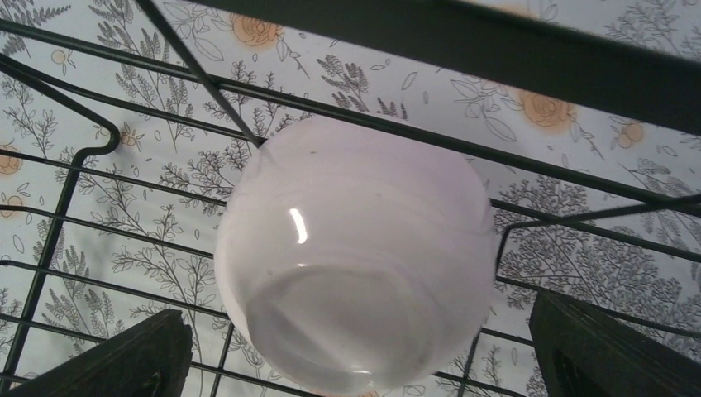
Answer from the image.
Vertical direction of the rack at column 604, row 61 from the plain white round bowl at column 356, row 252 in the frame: up
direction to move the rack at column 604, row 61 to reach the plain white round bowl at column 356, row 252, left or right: left
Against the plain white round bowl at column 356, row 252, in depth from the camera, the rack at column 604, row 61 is closer.
